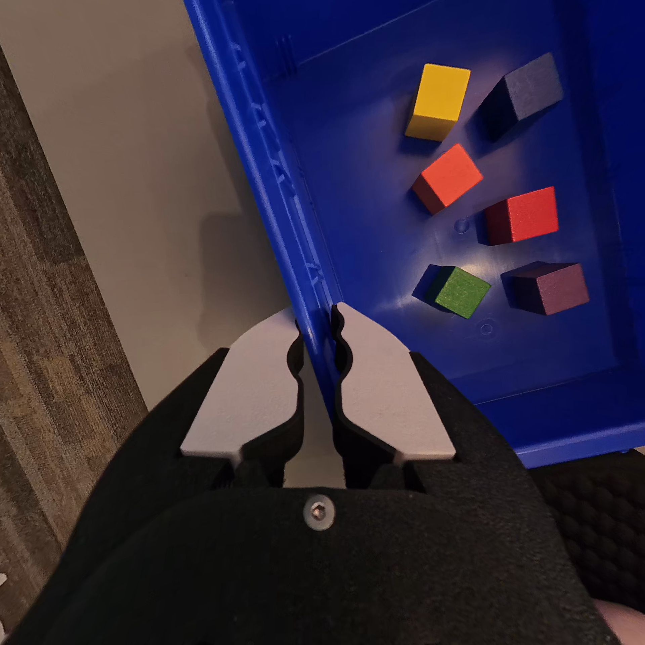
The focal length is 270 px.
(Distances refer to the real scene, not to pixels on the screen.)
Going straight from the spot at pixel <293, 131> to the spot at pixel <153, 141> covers 103 mm.
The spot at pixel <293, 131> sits 182 mm from the camera.
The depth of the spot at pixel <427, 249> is 188 mm.
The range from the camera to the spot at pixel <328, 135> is 180 mm.
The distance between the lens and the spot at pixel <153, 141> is 194 mm.
